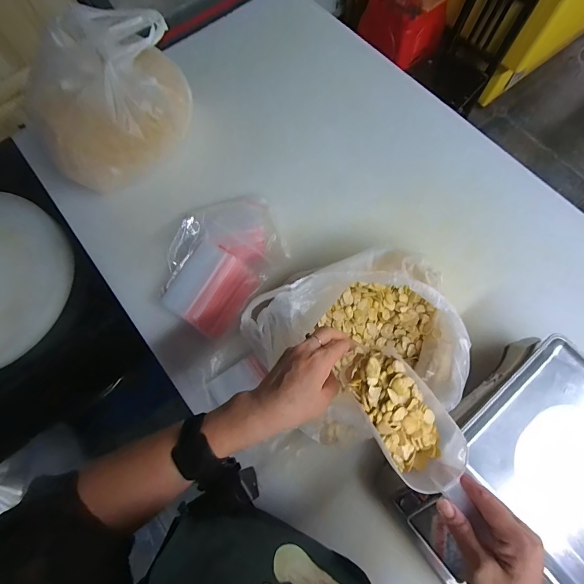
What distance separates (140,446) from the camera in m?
0.332

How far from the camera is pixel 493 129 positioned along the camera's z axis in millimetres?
1679

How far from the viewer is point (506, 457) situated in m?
0.429

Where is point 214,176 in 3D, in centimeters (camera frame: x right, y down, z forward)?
(-17.4, -26.1, 73.1)

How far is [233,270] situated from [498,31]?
158.8 centimetres

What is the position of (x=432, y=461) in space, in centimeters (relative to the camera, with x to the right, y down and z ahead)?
(15.2, 18.3, 35.1)

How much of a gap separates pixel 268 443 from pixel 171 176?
0.554 metres

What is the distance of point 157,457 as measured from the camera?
324mm

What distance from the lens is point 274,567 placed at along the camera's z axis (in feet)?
0.936

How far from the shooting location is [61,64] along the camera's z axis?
22.29 inches

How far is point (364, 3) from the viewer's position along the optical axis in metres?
1.515

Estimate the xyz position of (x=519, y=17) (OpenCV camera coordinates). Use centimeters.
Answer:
(88.2, -106.7, 126.0)

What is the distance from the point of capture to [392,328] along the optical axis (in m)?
0.520

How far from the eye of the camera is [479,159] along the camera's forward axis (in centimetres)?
67.2

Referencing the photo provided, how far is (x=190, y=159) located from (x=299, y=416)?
599 mm

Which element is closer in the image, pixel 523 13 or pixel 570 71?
pixel 523 13

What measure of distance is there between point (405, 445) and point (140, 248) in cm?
56.2

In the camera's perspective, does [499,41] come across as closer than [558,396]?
No

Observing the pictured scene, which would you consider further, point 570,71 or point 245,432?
point 570,71

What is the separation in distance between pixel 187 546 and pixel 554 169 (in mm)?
2155

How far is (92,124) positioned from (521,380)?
772mm

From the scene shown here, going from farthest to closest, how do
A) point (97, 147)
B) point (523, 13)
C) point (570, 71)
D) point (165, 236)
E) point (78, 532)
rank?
point (570, 71)
point (523, 13)
point (165, 236)
point (97, 147)
point (78, 532)

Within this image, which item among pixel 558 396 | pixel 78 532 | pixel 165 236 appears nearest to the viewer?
pixel 78 532
